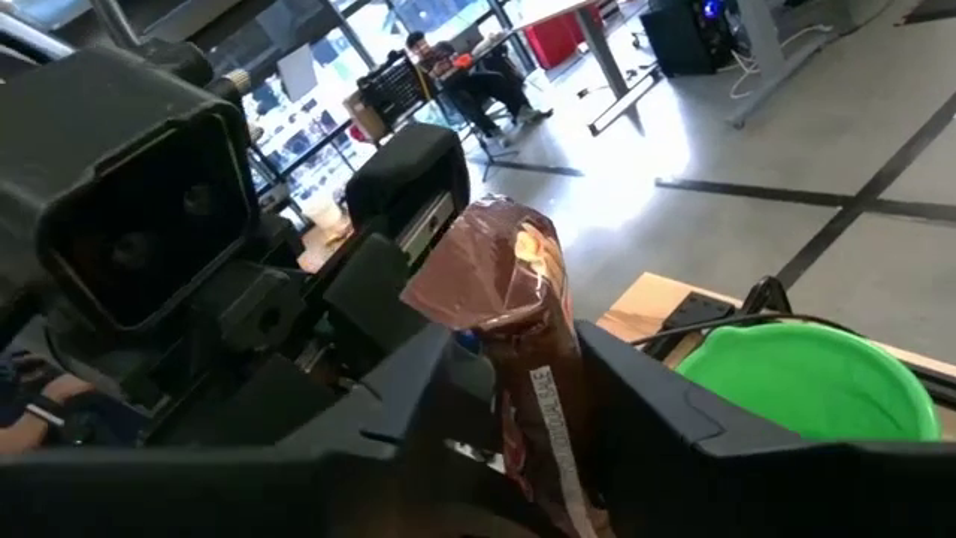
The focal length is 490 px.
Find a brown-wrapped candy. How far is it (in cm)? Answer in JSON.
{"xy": [486, 289], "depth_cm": 8.9}
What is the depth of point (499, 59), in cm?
421.5
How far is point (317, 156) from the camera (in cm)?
399.4
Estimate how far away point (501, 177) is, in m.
4.076
